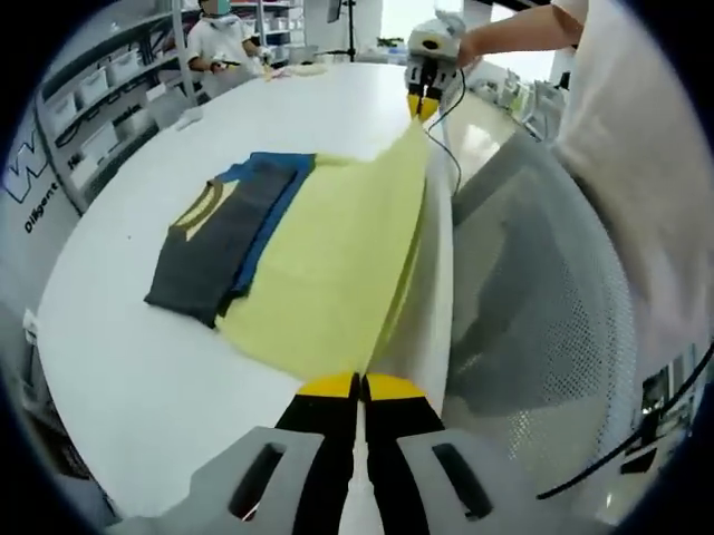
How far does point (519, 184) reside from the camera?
0.241m

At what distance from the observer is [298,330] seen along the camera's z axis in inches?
9.36

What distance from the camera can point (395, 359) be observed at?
0.226 metres

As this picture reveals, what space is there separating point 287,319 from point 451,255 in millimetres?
219

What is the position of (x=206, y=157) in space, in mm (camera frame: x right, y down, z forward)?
(-386, -273, 454)

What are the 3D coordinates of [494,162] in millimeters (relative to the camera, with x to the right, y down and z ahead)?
(198, -155, 287)

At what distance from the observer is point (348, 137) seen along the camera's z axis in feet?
1.557

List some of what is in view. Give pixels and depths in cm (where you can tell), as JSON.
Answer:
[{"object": "grey sleeve", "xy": [211, 250], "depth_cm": 28.8}, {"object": "white counter", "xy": [134, 368]}, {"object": "yellow garment", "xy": [336, 256], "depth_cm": 28.9}]

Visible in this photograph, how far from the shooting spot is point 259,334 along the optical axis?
0.760 feet

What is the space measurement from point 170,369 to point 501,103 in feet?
17.327

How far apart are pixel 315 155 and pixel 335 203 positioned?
0.462 feet

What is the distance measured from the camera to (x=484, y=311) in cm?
23.3

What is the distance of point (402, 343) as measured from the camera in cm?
23.5

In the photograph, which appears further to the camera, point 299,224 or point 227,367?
point 299,224

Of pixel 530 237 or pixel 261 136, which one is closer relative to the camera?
pixel 530 237

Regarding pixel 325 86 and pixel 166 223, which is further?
pixel 325 86

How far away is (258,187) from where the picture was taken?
36.2 cm

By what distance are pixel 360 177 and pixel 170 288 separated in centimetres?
34.5
